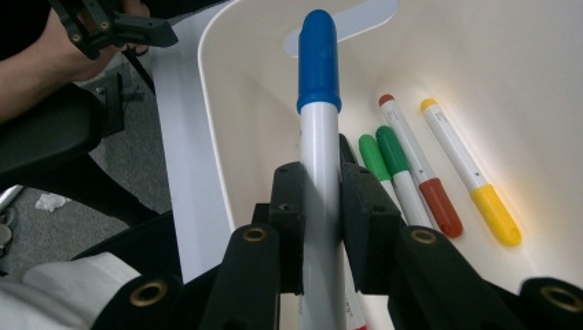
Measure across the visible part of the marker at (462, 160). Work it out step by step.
Physical size ≈ 13.3 cm
Edges: (426, 99), (514, 245)
Size in pixels = sqrt((514 - 426)^2 + (245 - 99)^2) = 170 px
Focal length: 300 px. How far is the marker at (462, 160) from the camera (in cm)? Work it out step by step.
Depth = focal length * physical size / size in pixels = 300 * 13.3 / 170 = 23.5 cm
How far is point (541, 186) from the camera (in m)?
0.201
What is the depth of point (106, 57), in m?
0.309
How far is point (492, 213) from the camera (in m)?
0.222
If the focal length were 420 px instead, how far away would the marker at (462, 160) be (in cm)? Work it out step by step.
Depth = focal length * physical size / size in pixels = 420 * 13.3 / 170 = 32.9 cm
